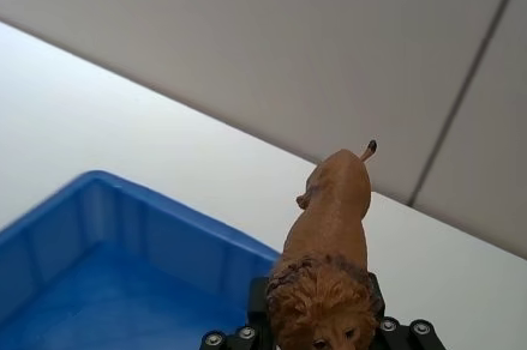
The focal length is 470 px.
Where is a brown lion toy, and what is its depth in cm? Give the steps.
Location: (331, 246)
Endpoints: (275, 266), (366, 263)
Apparent size = √((366 − 275)² + (266 − 263)²) = 91 px
Real size ≈ 2.8 cm
Depth = focal length × real size / apparent size = 470 × 2.8 / 91 = 14.5 cm
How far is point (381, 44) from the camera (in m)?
0.460
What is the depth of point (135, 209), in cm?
35.6
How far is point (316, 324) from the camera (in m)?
0.128
